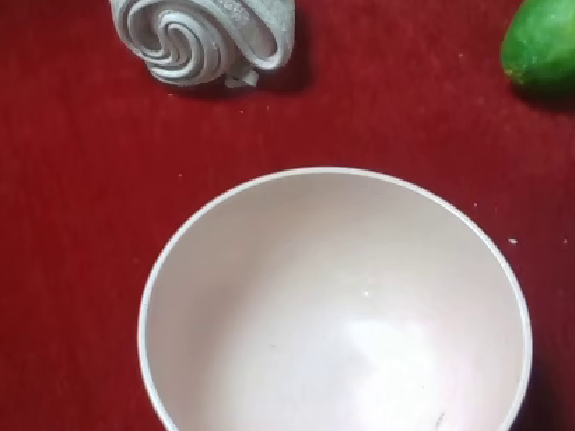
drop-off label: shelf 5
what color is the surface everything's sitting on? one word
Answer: Red
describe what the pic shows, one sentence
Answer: An empty white bowl sits on a red surface, with a grey-white swirled object at the top and part of a smooth green object at the top right.
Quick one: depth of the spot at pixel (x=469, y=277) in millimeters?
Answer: ~342 mm
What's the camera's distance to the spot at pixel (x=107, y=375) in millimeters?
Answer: ~370 mm
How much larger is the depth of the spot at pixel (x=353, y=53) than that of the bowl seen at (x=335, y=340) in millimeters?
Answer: ~110 mm
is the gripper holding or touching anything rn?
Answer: No gripper is visible in the frame, and nothing appears to be held.
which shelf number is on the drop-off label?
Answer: Shelf 5
